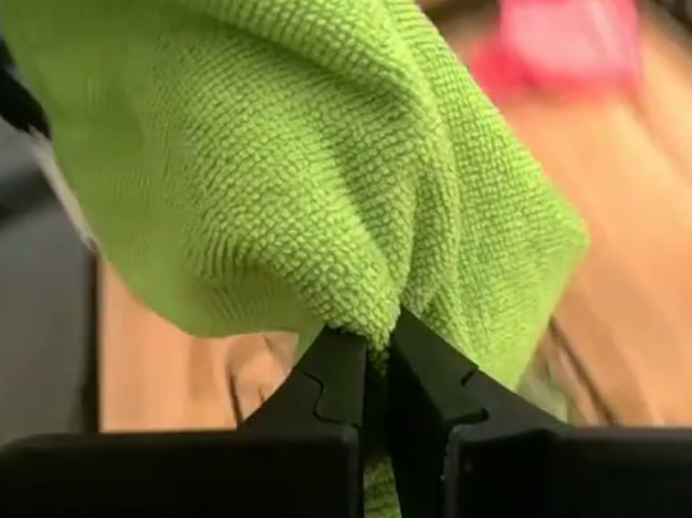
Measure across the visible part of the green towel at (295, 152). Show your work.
Real size ≈ 14.3 cm
Edges: (47, 112), (557, 195)
Size in pixels = sqrt((557 - 47)^2 + (195 - 112)^2) = 517 px
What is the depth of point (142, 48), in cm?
11.6
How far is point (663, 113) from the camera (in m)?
0.507
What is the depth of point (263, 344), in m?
0.511
